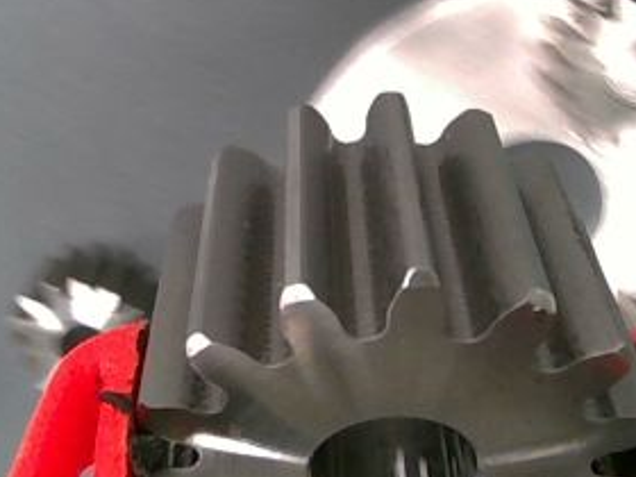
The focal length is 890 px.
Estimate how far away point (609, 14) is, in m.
0.233
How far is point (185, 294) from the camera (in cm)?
8.6
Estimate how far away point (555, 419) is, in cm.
7.9
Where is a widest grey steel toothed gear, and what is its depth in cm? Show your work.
Location: (396, 369)
Edges: (141, 388), (617, 320)
Span in pixels = sqrt((617 - 141)**2 + (388 - 320)**2) = 481 px
True span ~ 4.2 cm
Depth = focal length * true span / span in pixels = 890 * 4.2 / 481 = 7.8 cm
